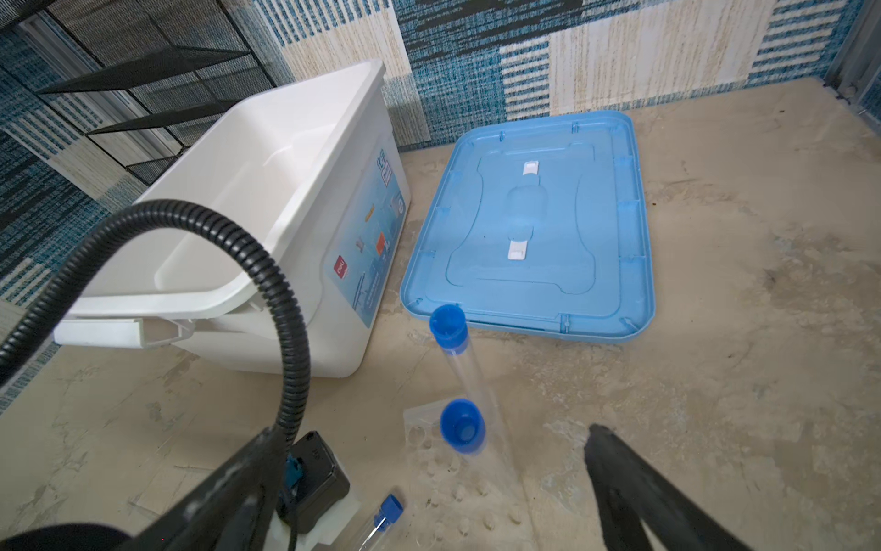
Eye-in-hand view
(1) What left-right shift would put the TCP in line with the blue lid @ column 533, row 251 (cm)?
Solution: 11.2 right
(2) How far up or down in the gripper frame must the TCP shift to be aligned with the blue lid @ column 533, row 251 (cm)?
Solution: 4.9 down
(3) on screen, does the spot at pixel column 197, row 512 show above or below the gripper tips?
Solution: below
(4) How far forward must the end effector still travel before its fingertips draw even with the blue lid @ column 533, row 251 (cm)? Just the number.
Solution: 25.4
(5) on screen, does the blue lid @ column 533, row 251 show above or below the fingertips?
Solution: above
